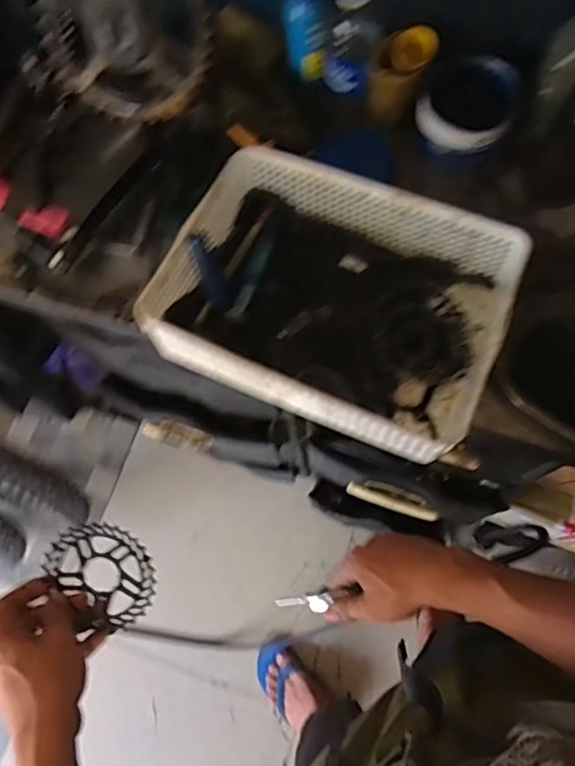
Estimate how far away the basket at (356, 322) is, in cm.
60.2
